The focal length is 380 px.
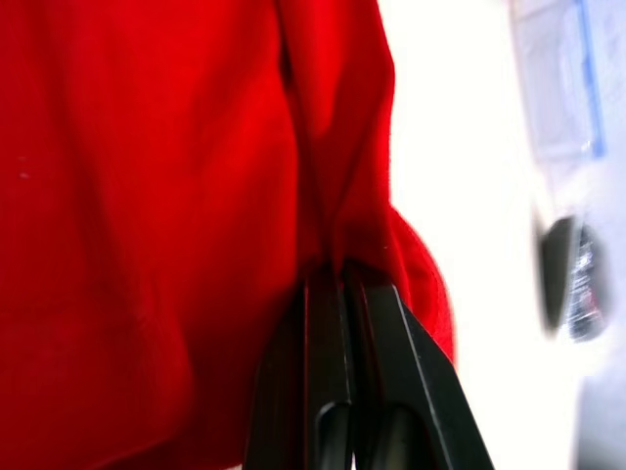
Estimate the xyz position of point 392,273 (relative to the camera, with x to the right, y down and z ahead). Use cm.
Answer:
(1.8, 0.9, 8.9)

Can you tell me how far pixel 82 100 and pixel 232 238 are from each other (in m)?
0.038

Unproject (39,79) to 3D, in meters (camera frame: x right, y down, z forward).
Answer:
(-0.049, -0.027, 0.067)

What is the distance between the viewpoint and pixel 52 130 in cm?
6.7

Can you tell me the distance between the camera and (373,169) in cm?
9.4

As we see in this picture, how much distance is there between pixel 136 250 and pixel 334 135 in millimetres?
57

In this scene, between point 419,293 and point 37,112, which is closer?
point 37,112

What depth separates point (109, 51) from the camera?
7.5 cm

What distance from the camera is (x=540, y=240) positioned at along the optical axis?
397 millimetres

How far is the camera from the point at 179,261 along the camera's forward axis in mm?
79

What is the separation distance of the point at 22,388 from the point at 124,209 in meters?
0.034

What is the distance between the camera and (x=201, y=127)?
8.8cm

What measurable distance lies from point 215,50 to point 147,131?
0.099ft

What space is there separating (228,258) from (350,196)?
3.4 centimetres

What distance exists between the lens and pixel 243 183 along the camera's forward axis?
0.089 metres

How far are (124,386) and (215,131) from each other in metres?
0.057

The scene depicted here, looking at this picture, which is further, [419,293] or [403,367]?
[419,293]

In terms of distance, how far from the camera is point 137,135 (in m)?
0.078

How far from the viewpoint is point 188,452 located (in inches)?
2.80

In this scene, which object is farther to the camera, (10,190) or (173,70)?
(173,70)

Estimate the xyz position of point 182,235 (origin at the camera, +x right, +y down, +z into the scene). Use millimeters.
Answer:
(-28, 1, 80)
